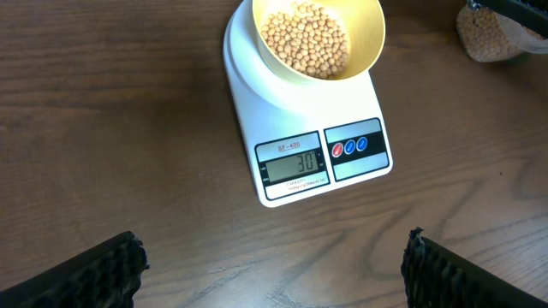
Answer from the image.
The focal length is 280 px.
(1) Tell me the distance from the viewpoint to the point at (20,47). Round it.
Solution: I'd estimate 0.25 meters.
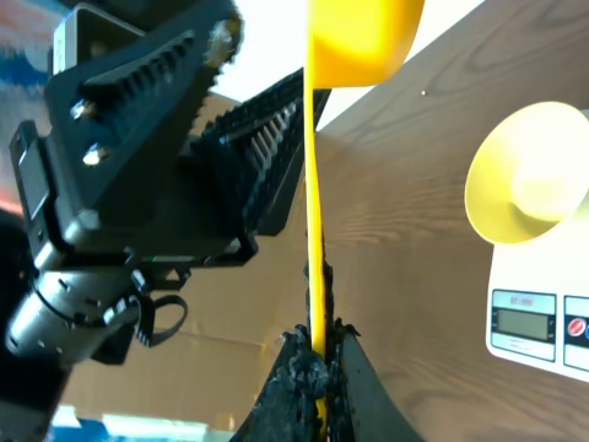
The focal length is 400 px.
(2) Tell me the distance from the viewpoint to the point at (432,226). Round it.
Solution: I'd estimate 0.53 meters.
